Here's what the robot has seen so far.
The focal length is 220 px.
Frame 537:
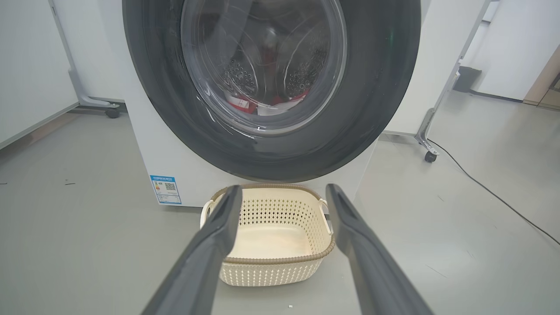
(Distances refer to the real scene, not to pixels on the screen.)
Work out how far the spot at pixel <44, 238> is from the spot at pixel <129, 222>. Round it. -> 16 cm
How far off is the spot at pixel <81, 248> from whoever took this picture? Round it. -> 42 cm
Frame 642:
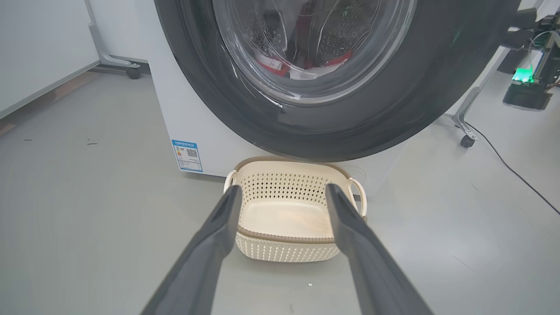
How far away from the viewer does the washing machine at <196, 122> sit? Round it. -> 39 cm
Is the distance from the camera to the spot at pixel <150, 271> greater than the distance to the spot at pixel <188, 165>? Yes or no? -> no
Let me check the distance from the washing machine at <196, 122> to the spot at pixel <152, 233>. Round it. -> 24 cm
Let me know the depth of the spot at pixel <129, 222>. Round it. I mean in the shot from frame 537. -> 48 cm
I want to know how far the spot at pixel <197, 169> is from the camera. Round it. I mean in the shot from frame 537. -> 44 cm
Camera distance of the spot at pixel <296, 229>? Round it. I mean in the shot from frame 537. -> 47 cm
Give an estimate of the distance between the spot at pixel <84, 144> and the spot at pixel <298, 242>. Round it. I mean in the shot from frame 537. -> 72 cm
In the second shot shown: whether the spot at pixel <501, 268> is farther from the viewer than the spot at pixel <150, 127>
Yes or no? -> no
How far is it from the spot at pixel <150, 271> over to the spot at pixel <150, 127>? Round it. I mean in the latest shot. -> 40 cm
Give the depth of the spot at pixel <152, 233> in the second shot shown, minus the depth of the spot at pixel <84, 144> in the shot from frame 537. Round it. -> -23 cm
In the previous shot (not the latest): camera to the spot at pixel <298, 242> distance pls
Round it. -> 45 cm
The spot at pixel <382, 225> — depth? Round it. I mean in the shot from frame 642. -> 48 cm
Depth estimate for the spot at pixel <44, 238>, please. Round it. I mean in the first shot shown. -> 42 cm
